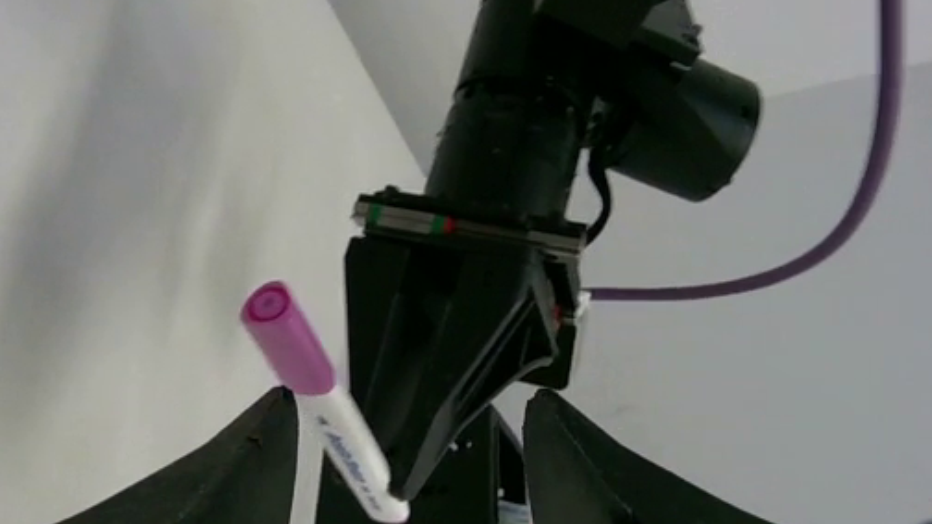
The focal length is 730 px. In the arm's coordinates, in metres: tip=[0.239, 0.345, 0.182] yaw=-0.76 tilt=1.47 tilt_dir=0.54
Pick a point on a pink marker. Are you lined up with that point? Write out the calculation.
Pink marker: pixel (272, 315)
Going straight down, the gripper lands: left of the picture
Error right in the picture ≈ -0.017 m, ignoring height (the point only appears right of the landing spot because of the viewpoint)
Error up in the picture ≈ 0.018 m
Picture right, in the arm's axes = (cos(yaw), sin(yaw)) = (cos(-0.76), sin(-0.76)) = (0.725, -0.689)
Picture up, in the arm's axes = (-sin(yaw), cos(yaw)) = (0.689, 0.725)
Move = error right × picture right + error up × picture up = -0.017 × (0.725, -0.689) + 0.018 × (0.689, 0.725) = (0.000, 0.025) m
Goal = tip + move = (0.239, 0.345) + (0.000, 0.025) = (0.239, 0.370) m
Distance to move = √(0.000² + 0.025²) = 0.025 m
Lined up (within 0.02 m)? 0.025 ≥ 0.02, so no
